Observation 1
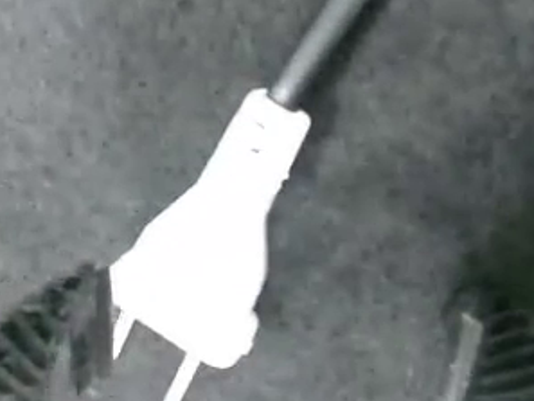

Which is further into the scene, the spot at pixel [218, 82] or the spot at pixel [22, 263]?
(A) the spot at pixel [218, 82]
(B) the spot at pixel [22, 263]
(B) the spot at pixel [22, 263]
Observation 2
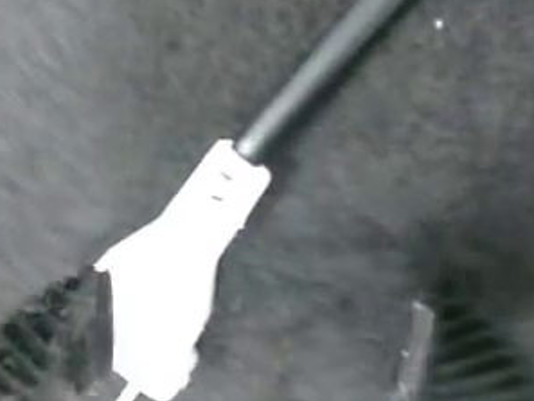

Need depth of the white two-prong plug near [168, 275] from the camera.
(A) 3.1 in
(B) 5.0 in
(B) 5.0 in
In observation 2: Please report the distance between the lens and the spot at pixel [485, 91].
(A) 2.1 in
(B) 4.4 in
(B) 4.4 in
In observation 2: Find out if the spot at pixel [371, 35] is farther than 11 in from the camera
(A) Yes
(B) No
(B) No
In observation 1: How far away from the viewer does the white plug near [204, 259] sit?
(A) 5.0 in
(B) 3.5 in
(A) 5.0 in
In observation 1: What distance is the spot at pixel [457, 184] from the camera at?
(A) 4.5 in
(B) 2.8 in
(A) 4.5 in
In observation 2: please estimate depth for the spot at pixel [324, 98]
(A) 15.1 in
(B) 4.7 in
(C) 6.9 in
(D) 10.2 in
(B) 4.7 in
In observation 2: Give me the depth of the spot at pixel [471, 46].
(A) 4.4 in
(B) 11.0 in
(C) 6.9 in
(A) 4.4 in
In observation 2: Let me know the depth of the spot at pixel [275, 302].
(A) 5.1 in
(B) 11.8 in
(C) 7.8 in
(A) 5.1 in
